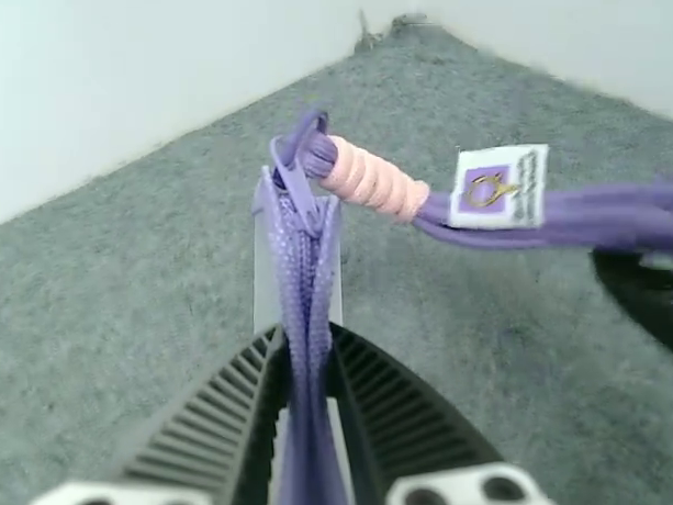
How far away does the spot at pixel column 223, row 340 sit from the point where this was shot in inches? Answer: About 14.0 inches.
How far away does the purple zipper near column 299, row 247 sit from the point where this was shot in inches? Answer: About 4.7 inches.
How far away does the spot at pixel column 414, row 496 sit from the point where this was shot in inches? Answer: About 2.9 inches.
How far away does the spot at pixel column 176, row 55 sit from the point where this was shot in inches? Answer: About 19.0 inches.
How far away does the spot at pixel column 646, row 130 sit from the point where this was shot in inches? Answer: About 21.1 inches.
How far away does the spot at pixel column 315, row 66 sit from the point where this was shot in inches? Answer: About 24.8 inches.
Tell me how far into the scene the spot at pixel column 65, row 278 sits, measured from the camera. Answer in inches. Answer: 15.6 inches or so.
